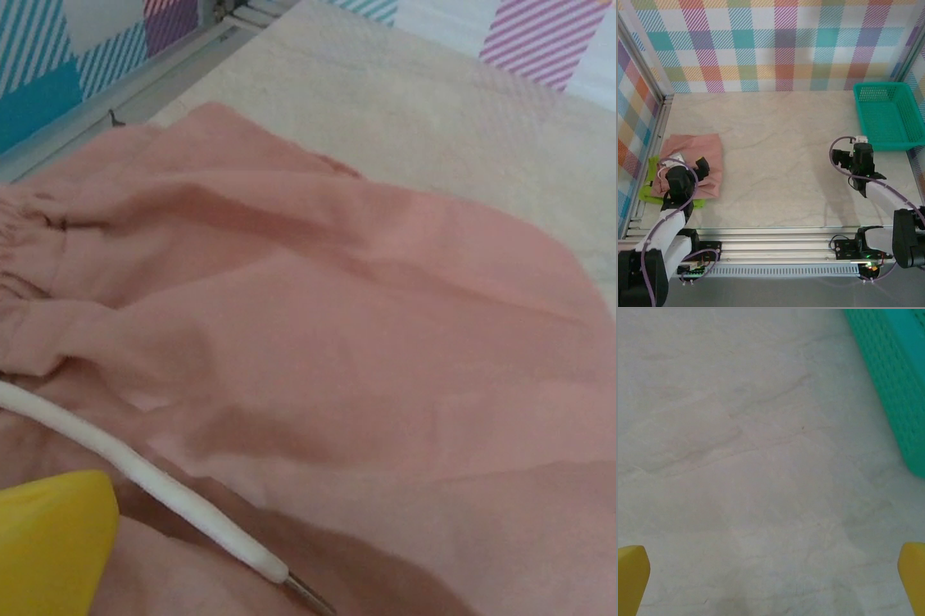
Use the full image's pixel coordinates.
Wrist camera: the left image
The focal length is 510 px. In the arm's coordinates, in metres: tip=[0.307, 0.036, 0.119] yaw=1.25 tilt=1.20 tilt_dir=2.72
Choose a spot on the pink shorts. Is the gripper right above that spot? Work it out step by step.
Pink shorts: pixel (384, 334)
Going straight down, the gripper lands at: (307, 592)
Gap right in the picture ≈ 0.023 m
Gap up in the picture ≈ 0.092 m
Picture right, in the arm's axes = (cos(yaw), sin(yaw)) = (cos(1.25), sin(1.25)) = (0.315, 0.949)
Picture up, in the arm's axes = (-sin(yaw), cos(yaw)) = (-0.949, 0.315)
Move = gap right * picture right + gap up * picture up = 0.023 * (0.315, 0.949) + 0.092 * (-0.949, 0.315) = (-0.080, 0.051) m
Goal = tip + move = (0.307, 0.036) + (-0.080, 0.051) = (0.227, 0.087) m
Distance to move = sqrt((-0.080)^2 + 0.051^2) = 0.095 m
Lined up (within 0.02 m)? 0.095 >= 0.02, so no
